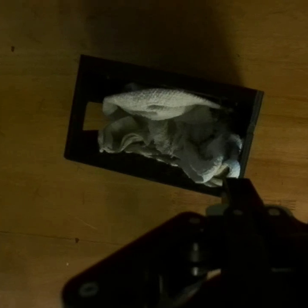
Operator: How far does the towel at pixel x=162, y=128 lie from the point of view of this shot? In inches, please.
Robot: 9.7 inches
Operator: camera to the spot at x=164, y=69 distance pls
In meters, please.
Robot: 0.354 meters
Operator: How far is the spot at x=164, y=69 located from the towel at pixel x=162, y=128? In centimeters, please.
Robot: 13.1 centimeters
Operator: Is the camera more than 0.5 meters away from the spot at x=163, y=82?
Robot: No
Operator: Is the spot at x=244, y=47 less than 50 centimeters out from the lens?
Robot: Yes
